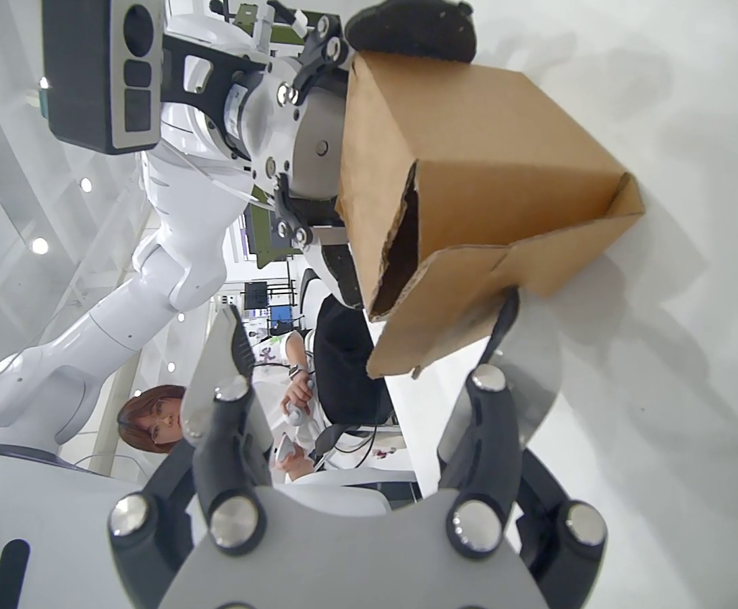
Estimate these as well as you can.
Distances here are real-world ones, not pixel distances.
(1) what is distance between point (x=670, y=447) and point (x=75, y=433)
Roughly is fine.
Solution: That's roughly 26 in.
(2) Estimate how far from the lens point (x=670, y=447) is. Roughly is fine.
Solution: The camera is 4 in from point (x=670, y=447).
(3) which one closer to camera, point (x=343, y=175) or point (x=516, y=253)?
Solution: Closer: point (x=516, y=253)
